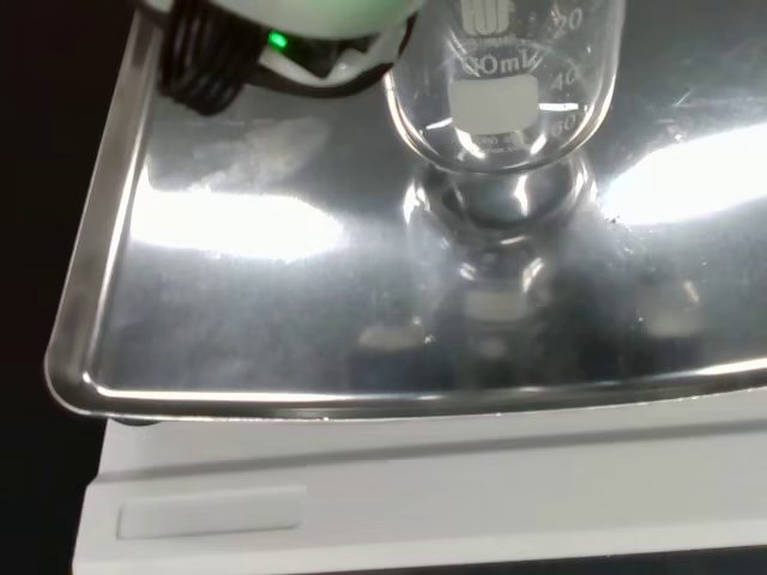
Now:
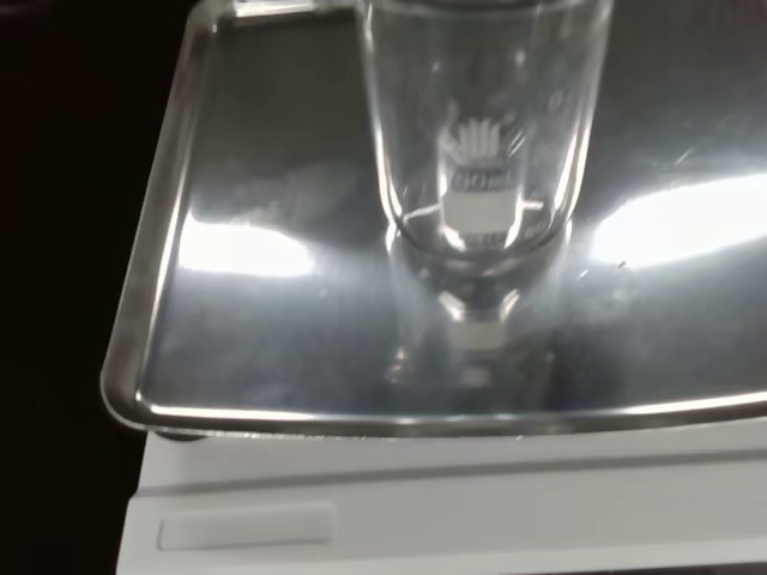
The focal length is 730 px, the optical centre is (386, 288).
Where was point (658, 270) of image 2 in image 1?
[654, 222]
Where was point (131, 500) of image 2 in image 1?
[89, 486]
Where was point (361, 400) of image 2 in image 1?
[328, 376]
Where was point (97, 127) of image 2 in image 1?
[52, 92]
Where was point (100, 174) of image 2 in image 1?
[54, 141]
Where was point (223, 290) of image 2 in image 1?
[181, 261]
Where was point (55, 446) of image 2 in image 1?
[7, 433]
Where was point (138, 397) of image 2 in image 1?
[86, 379]
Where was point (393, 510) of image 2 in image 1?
[366, 494]
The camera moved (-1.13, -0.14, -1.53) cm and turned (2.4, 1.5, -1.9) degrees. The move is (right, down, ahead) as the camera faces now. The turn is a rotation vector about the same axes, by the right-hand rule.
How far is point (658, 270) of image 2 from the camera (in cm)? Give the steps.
Match in image 1: (654, 222)
Lens distortion: small
Corrected for the turn = (654, 222) rotated by (-2.4, -1.5, 1.9) degrees = (633, 262)
Shift in x = 633 - 658 = -25 px
Pixels from centre = 633 - 386 = 247 px
Depth = (focal length * move right - pixels from centre * move ahead) / shift = (730 * (-1.13) - 247 * (-1.53)) / (-25) = (-824.9 - (-377.91)) / (-25) = -446.99 / (-25) = 17.9 cm
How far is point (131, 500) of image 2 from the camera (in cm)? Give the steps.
Match in image 1: (89, 486)
Lens distortion: small
Corrected for the turn = (89, 486) rotated by (-2.4, -1.5, 1.9) degrees = (56, 511)
Shift in x = 56 - 131 = -75 px
Pixels from centre = 56 - 386 = -330 px
Depth = (focal length * move right - pixels from centre * move ahead) / shift = (730 * (-1.13) - (-330) * (-1.53)) / (-75) = (-824.9 - 504.9) / (-75) = -1329.8 / (-75) = 17.7 cm
